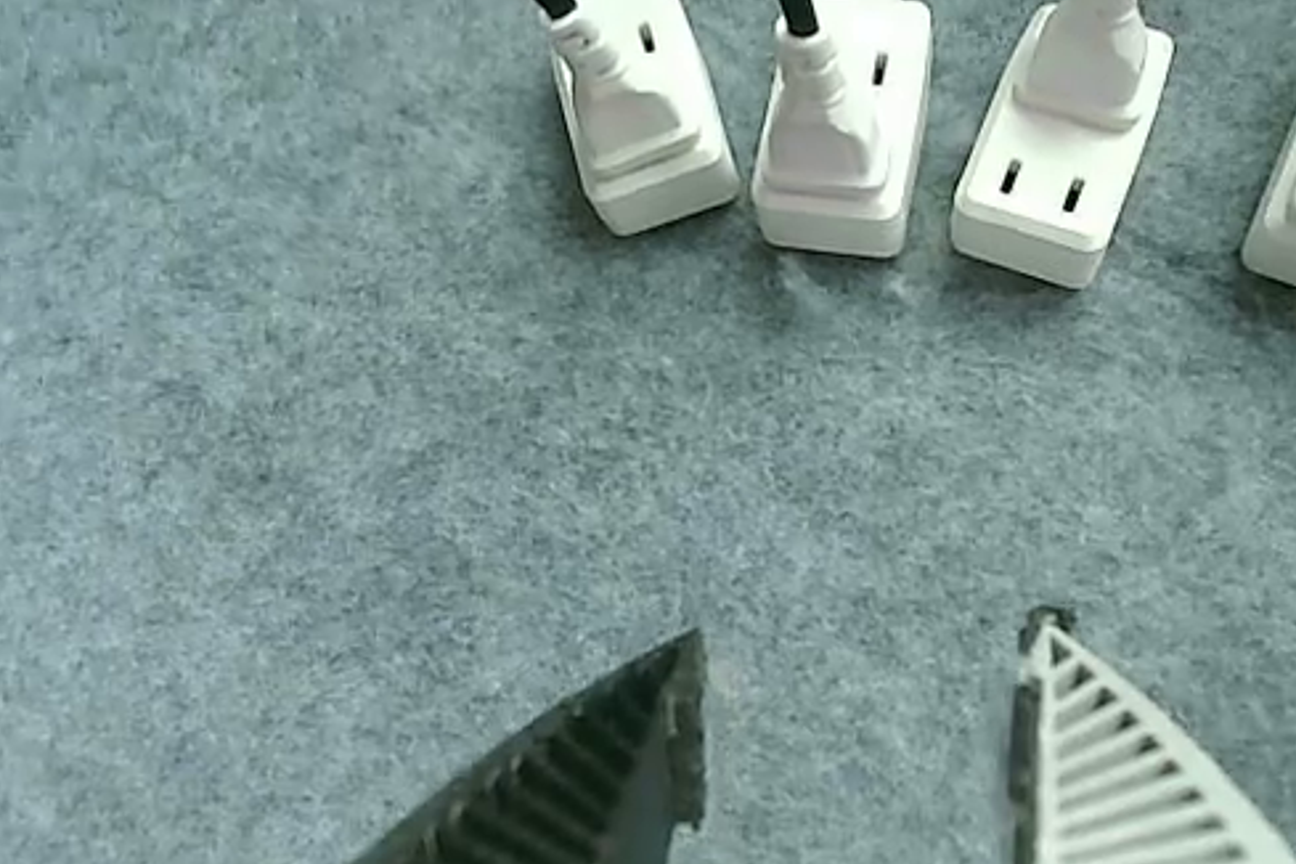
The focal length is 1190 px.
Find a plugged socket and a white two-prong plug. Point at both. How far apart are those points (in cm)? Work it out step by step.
Plugged socket: at (1042, 186), depth ≈ 21.8 cm
White two-prong plug: at (648, 139), depth ≈ 22.8 cm
Gap in the image plane ≈ 7.4 cm
Depth gap = 22.8 − 21.8 = 1.0 cm
Straight-line distance = √(gap in the image plane² + depth gap²) = √(7.4² + 1.0²) = 7.5 cm
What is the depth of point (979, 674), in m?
0.223
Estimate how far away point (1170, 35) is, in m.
0.242
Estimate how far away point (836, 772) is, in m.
0.224
